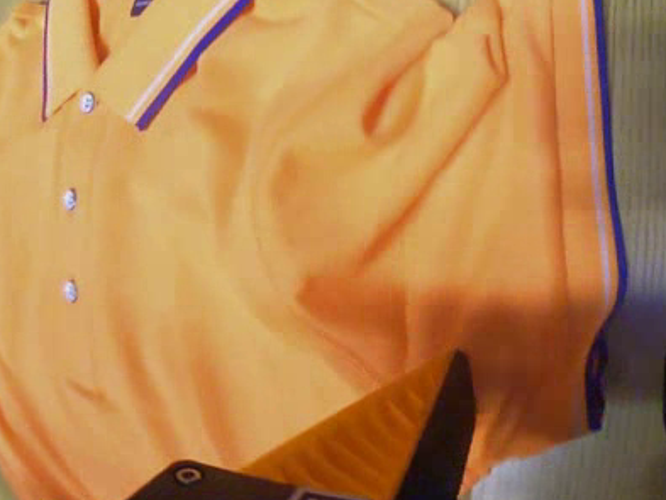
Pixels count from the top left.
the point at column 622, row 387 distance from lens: 137 mm
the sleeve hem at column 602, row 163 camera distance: 136 mm
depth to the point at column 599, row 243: 135 mm
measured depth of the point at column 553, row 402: 139 mm
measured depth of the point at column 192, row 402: 196 mm
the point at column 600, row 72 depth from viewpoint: 137 mm
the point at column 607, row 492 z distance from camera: 139 mm
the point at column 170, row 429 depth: 200 mm
